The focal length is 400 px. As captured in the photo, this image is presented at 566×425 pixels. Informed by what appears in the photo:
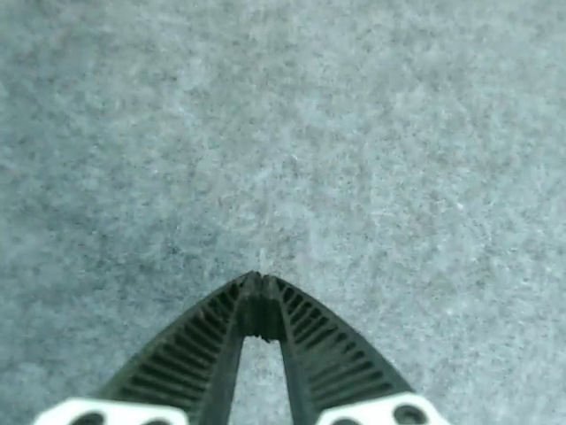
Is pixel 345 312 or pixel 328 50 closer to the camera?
pixel 345 312

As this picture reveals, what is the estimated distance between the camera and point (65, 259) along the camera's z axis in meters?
0.146

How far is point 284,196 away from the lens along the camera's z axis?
162 mm

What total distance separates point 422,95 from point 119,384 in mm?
162

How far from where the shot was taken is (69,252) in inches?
5.78

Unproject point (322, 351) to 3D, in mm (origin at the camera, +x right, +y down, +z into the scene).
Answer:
(7, 33, 94)

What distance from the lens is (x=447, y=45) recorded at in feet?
0.619

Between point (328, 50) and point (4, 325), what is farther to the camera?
point (328, 50)

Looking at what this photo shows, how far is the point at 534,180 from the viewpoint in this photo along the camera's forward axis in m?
0.177

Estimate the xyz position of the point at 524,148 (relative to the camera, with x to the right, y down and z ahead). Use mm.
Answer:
(104, -29, 180)

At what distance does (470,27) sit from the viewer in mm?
193

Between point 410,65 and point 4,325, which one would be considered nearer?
point 4,325

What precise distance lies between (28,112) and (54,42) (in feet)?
0.107

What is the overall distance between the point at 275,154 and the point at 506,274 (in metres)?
0.107

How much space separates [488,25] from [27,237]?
8.75 inches

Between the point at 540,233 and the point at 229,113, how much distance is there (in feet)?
0.466

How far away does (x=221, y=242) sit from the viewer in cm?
15.4

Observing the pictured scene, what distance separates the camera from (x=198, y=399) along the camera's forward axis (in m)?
0.080

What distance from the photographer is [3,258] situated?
0.144 m

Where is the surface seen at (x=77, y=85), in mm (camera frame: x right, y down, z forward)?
(-88, -52, 162)

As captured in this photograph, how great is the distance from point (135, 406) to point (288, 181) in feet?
0.343
